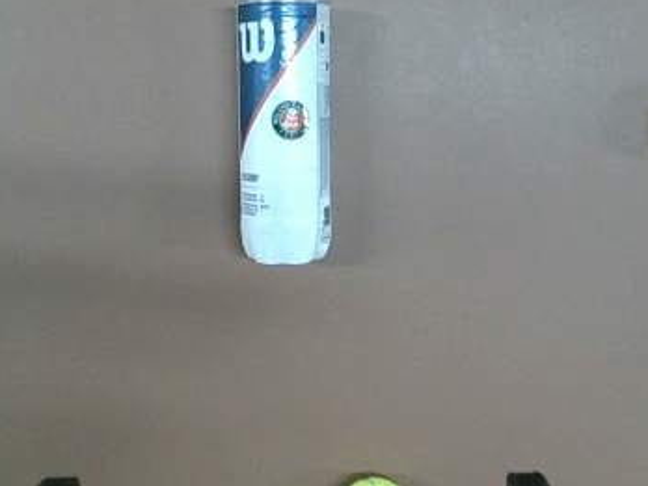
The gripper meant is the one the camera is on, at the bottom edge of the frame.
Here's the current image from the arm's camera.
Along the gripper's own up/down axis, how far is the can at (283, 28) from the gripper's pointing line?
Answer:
6.3 inches up.
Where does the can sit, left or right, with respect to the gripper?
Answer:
Left.
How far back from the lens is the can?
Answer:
21.3 inches.
